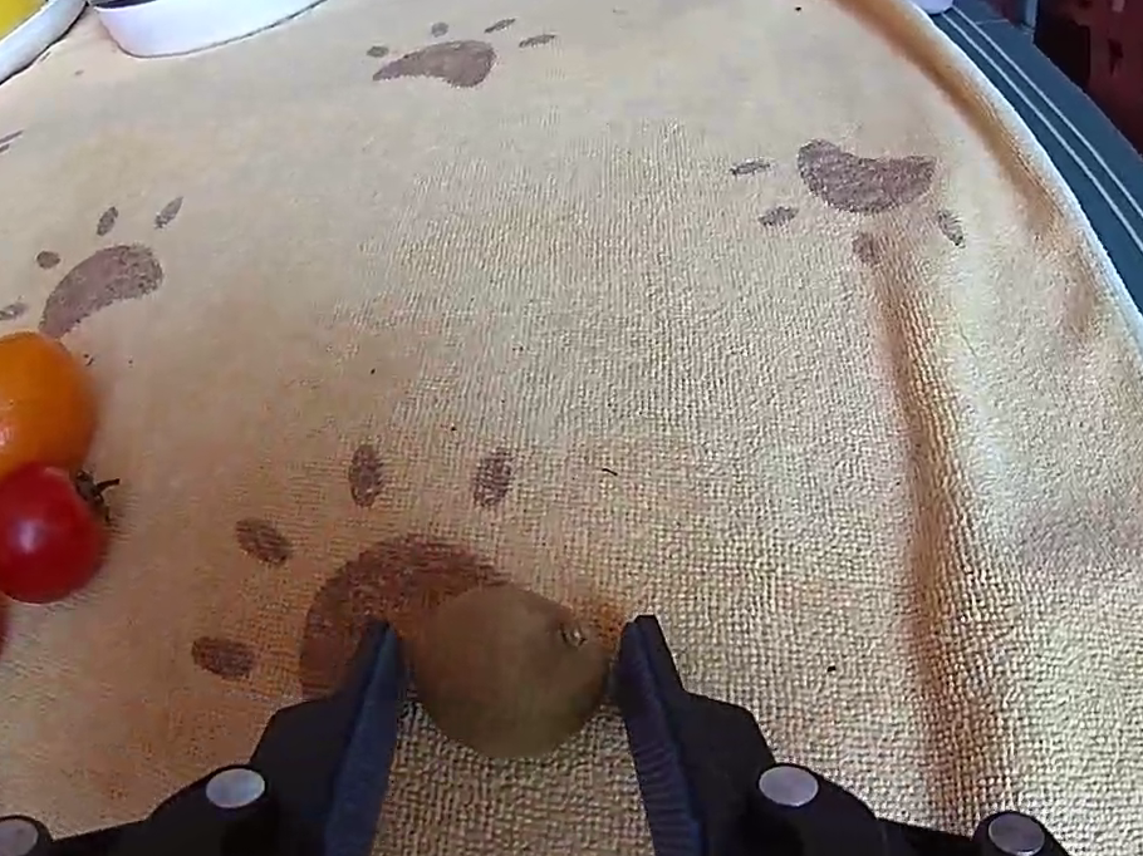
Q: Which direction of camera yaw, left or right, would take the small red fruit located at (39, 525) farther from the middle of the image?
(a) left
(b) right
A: b
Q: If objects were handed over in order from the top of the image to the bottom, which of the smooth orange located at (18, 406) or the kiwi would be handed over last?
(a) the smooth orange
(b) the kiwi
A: b
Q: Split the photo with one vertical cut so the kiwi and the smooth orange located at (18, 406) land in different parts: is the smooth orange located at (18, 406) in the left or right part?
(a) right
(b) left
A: b
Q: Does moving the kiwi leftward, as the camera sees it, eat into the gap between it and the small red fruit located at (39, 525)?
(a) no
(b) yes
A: b
